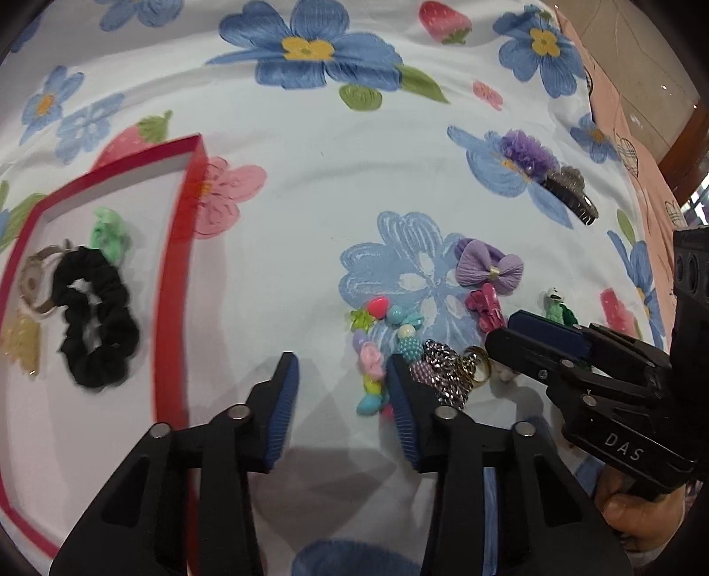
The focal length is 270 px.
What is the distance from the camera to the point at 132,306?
0.123 m

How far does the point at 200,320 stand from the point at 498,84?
60.5 centimetres

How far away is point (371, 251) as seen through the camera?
15.8 centimetres

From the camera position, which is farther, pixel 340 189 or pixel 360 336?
pixel 340 189

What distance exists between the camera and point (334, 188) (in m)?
0.175

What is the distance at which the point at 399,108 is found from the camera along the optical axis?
9.64 inches

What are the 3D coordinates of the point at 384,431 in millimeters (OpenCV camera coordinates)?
(20, 66, 116)

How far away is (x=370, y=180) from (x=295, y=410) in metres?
0.154

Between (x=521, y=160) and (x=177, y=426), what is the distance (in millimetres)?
390

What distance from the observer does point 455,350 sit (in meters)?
0.142

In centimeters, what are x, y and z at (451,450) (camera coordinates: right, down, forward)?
(2.9, 4.3, 6.0)

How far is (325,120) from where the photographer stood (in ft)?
0.681

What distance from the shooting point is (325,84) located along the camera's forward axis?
239 mm

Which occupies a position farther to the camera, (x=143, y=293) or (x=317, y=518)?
(x=143, y=293)

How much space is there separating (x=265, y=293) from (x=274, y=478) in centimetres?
9.2

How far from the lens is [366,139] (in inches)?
7.99

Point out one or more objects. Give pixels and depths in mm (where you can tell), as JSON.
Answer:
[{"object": "red-rimmed box", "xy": [177, 266], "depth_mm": 121}, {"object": "black scrunchie", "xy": [98, 319]}, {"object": "silver chain", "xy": [443, 368]}, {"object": "colourful bead bracelet", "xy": [372, 377]}, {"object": "floral bedsheet", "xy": [310, 186], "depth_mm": 173}, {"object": "watch", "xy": [36, 275]}]

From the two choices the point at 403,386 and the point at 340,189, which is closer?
the point at 403,386
